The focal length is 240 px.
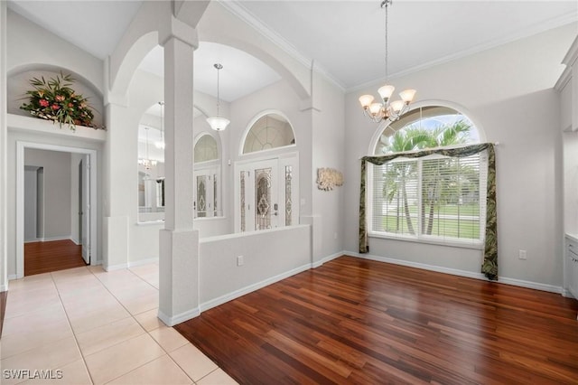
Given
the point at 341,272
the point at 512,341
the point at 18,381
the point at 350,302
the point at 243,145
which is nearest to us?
the point at 18,381

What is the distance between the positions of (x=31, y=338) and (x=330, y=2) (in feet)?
15.5

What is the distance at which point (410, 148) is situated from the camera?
174 inches

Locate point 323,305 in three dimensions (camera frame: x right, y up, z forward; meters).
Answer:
(0.41, -1.34, 2.83)

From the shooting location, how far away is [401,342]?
2.10m

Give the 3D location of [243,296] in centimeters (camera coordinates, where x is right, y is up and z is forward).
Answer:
(-59, -134, 306)

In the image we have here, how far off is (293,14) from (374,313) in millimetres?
3841

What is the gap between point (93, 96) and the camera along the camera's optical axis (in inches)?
171

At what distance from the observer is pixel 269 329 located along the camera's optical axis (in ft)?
7.58

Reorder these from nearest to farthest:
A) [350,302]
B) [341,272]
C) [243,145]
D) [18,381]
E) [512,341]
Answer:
[18,381], [512,341], [350,302], [341,272], [243,145]

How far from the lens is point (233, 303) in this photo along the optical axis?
288cm

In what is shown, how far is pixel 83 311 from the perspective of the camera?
264cm

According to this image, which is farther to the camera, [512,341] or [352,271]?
[352,271]

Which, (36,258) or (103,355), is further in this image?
(36,258)

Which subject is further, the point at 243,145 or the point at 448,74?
the point at 243,145

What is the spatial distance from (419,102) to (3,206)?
255 inches

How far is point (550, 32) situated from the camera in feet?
10.7

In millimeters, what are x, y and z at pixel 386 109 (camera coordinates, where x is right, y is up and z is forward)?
(1269, 1070, 3080)

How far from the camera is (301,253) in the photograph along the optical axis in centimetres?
410

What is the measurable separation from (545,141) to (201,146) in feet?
23.3

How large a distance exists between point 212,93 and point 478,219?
231 inches

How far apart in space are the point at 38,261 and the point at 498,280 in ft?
26.1

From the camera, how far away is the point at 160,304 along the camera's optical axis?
8.34 ft
